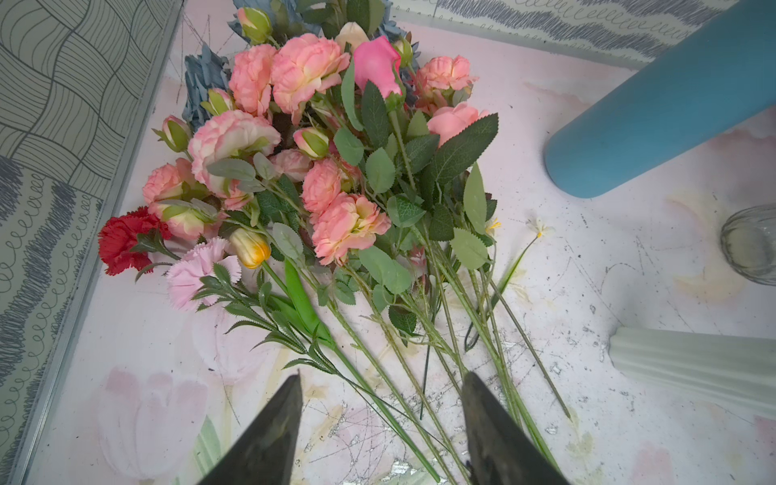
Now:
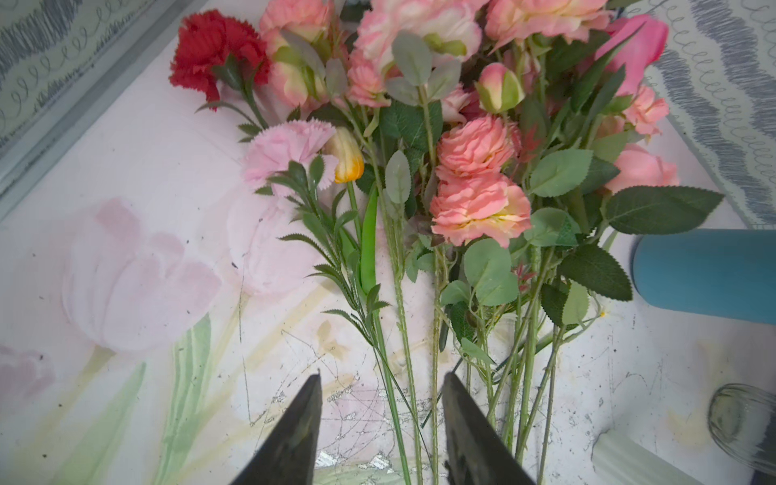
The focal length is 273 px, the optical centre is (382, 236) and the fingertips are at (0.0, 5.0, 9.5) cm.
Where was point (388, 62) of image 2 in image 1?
[222, 180]
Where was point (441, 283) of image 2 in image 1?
[368, 294]
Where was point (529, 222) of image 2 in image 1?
[384, 215]
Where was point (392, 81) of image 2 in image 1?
[239, 185]
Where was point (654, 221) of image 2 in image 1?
[460, 162]
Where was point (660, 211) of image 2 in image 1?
[461, 153]
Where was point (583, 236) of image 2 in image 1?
[431, 201]
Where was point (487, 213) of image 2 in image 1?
[342, 232]
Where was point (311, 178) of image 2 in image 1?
[222, 280]
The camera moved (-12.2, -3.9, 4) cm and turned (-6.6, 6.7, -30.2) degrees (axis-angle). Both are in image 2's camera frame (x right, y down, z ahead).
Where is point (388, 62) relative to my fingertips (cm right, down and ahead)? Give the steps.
In image 1: (222, 180)
Lens distortion: small
With the camera's turn undone = (222, 180) rotated by (6.6, -6.7, 30.2) degrees = (234, 50)
Parallax in x = 234 - 388 = -154 px
Pixels from centre = 234 - 382 = -148 px
Depth = (focal length · move right - pixels from centre · move ahead) / parallax = (273 · (-12.2) - (-148) · 4) / (-154) = (-3330.6 - (-592)) / (-154) = -2738.6 / (-154) = 17.8 cm
Right of the camera ≈ 0.4 cm
Down from the camera ≈ -10.7 cm
From the fingertips = (right, down, depth) - fingertips = (0.4, -10.7, 17.8) - (0.0, 5.0, 9.5) = (0.4, -15.7, 8.3) cm
Would the fingertips close on that exact spot? no
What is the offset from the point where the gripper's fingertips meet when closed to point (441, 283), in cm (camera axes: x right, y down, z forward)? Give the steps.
In image 1: (368, 294)
Lens distortion: small
With the camera's turn undone = (368, 294) rotated by (6.6, -6.7, 30.2) degrees = (318, 241)
Parallax in x = 318 - 441 = -123 px
Pixels from centre = 318 - 382 = -64 px
Depth = (focal length · move right - pixels from centre · move ahead) / parallax = (273 · (-12.2) - (-64) · 4) / (-123) = (-3330.6 - (-256)) / (-123) = -3074.6 / (-123) = 25.0 cm
Right of the camera ≈ 5.5 cm
Down from the camera ≈ 4.1 cm
From the fingertips = (right, down, depth) - fingertips = (5.5, 4.1, 25.0) - (0.0, 5.0, 9.5) = (5.5, -0.9, 15.5) cm
Would the fingertips close on that exact spot? no
